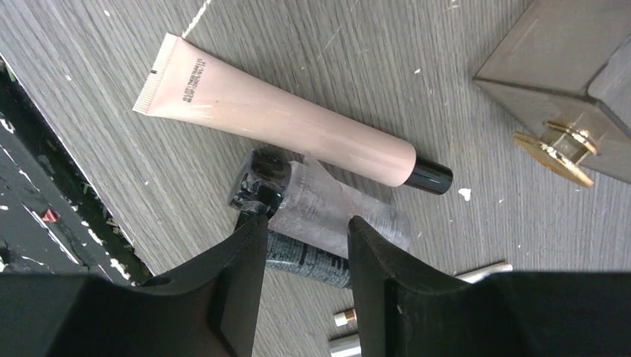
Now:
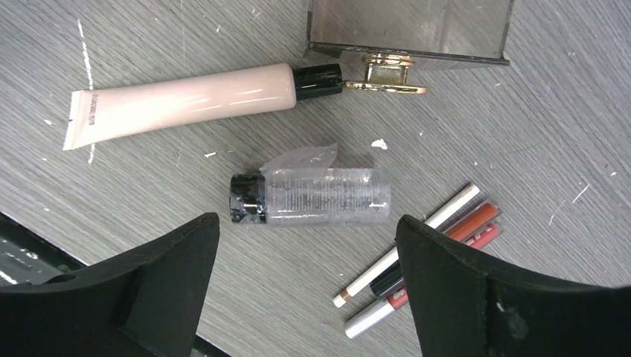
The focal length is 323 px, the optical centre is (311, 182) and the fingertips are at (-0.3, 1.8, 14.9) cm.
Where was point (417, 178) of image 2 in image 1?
[472, 238]
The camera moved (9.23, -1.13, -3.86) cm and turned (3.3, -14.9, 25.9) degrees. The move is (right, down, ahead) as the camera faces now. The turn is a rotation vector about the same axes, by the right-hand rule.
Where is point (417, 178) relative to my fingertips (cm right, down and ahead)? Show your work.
Same point in image 1: (472, 238)
Lens distortion: small
Without the rotation = (472, 238) rotated by (-3.3, 14.9, -25.9) degrees = (610, 156)
Parallax in x = 610 - 417 = 193 px
Pixels from centre = 610 - 311 = 299 px
Depth = (focal length * move right - pixels from centre * move ahead) / parallax = (323 * 9.23 - 299 * (-3.86)) / 193 = (2981.29 - (-1154.14)) / 193 = 4135.43 / 193 = 21.4 cm
Right of the camera = (x - centre x) * depth / focal length = (417 - 311) * 21.4 / 323 = 7.0 cm
Down from the camera = (y - centre y) * depth / focal length = (178 - 182) * 21.4 / 323 = -0.3 cm
Offset = (right, down, depth) - fingertips = (7.0, -0.3, 21.4) - (-0.3, 1.8, 14.9) = (7.3, -2.1, 6.5) cm
Between the fingers? no
